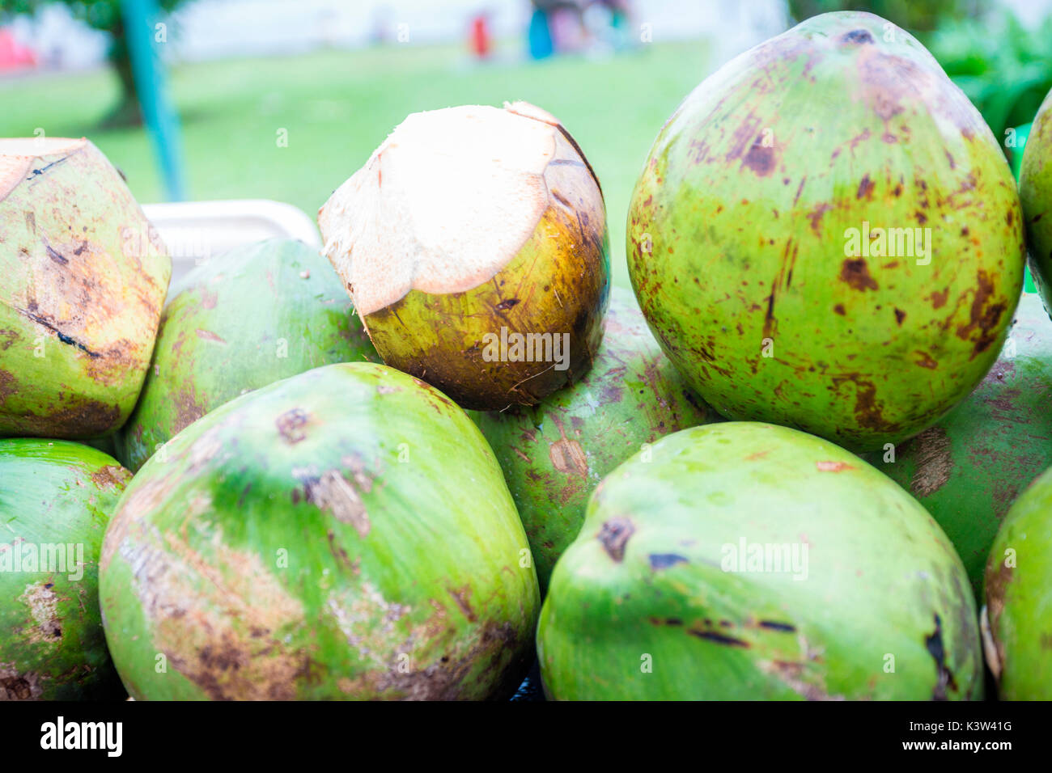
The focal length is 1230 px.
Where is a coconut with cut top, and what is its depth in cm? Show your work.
Position in the image: (476, 251)
Edges: (419, 112), (536, 401)
Size in the image = √((536 − 419)² + (401 − 112)²) = 312 px
True size ≈ 16.3 cm
Distance = focal length × true size / size in the image = 1230 × 16.3 / 312 = 64.3 cm
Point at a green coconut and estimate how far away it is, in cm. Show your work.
Position in the image: (830, 237)
Edges: (805, 22), (855, 448)
Size in the image = √((855 − 805)² + (448 − 22)²) = 429 px
True size ≈ 20.0 cm
Distance = focal length × true size / size in the image = 1230 × 20.0 / 429 = 57.3 cm
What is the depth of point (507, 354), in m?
0.643
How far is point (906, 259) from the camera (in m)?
0.555
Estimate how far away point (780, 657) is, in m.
0.496
